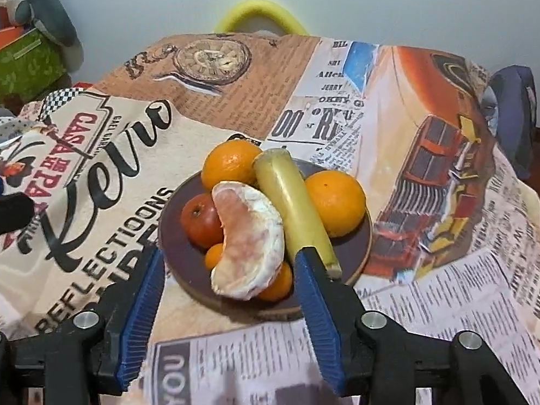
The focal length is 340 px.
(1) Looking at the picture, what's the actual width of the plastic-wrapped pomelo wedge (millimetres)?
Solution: 43 mm.
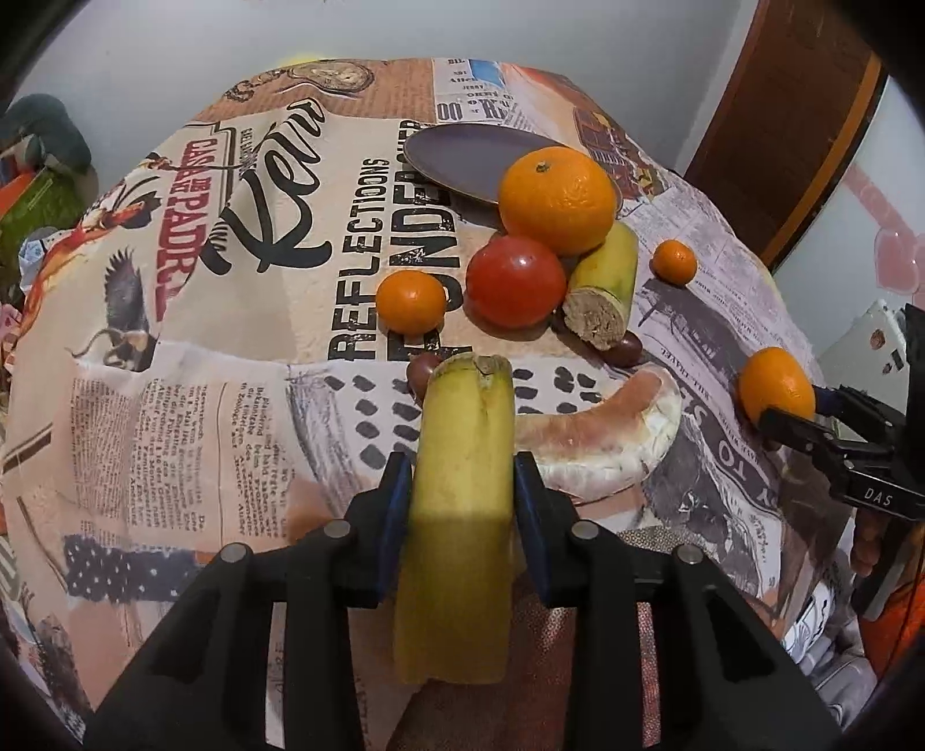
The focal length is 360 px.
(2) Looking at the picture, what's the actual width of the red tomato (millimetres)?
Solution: 49 mm.
